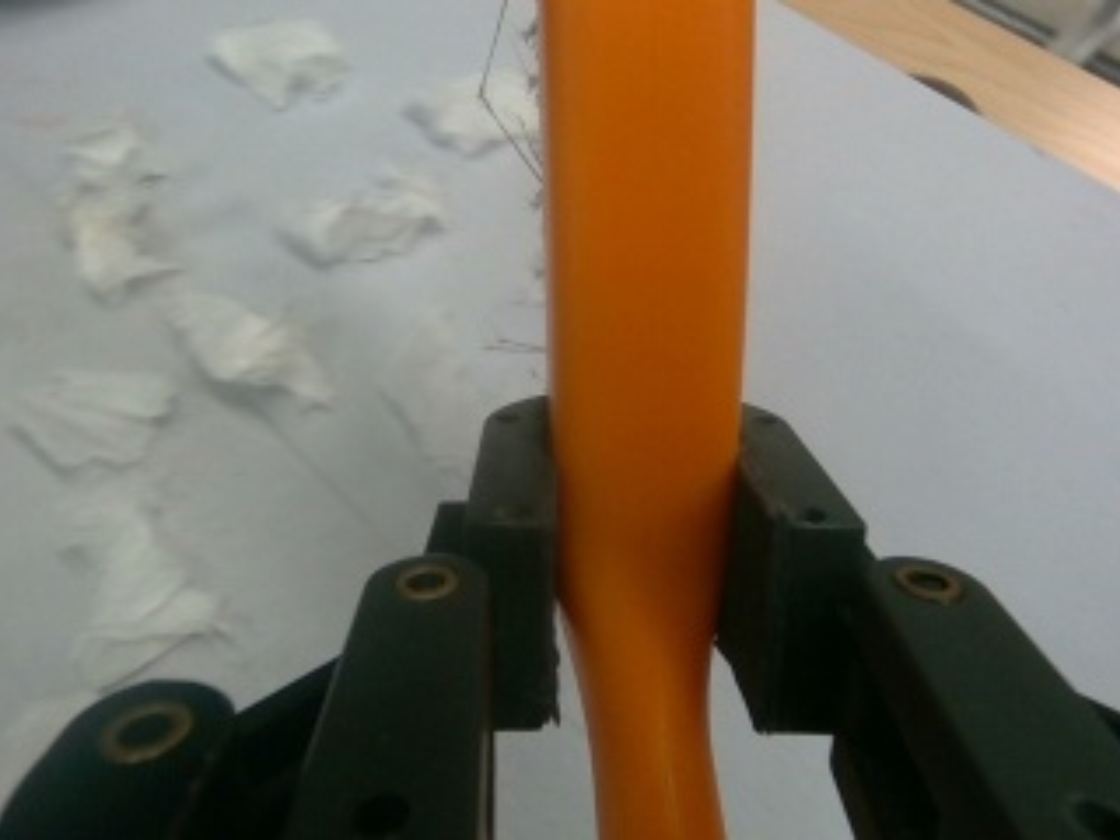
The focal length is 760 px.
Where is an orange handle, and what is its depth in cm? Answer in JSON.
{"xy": [649, 61], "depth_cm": 7.6}
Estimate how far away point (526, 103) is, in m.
0.307
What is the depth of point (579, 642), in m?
0.092
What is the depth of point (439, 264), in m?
0.268
